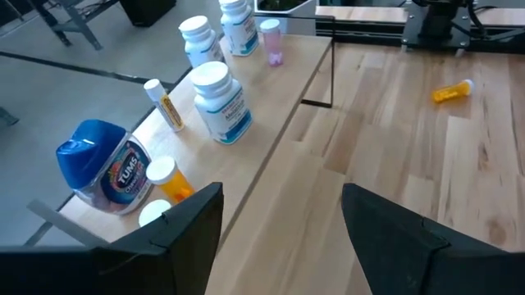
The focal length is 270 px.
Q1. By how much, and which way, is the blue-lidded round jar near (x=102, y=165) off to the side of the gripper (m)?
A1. Around 0.154 metres left.

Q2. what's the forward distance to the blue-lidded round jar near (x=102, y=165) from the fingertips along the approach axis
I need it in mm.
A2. The blue-lidded round jar near (x=102, y=165): 119 millimetres.

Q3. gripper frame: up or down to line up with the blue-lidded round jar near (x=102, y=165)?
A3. The gripper should go down.

